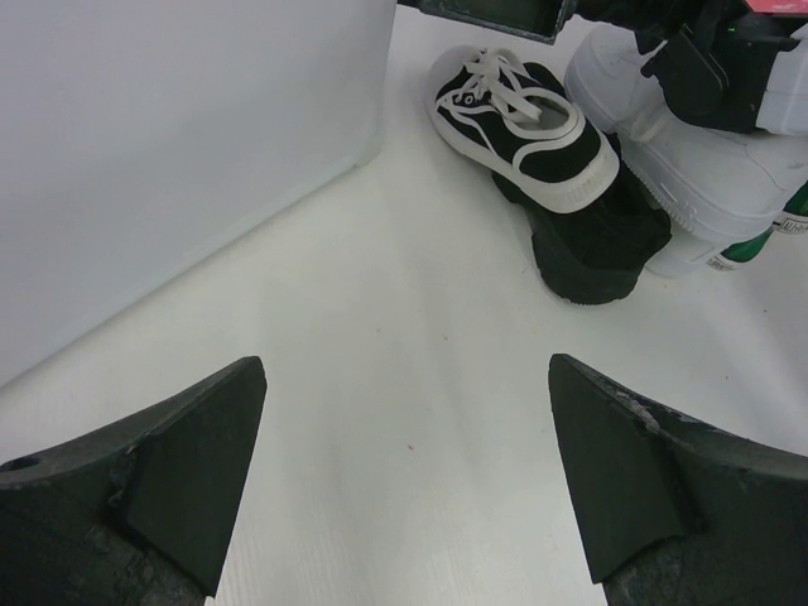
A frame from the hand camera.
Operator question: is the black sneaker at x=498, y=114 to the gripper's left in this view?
No.
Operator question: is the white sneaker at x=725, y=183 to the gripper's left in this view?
No.
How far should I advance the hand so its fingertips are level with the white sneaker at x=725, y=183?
246 mm.
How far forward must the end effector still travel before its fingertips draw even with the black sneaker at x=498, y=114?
329 mm.
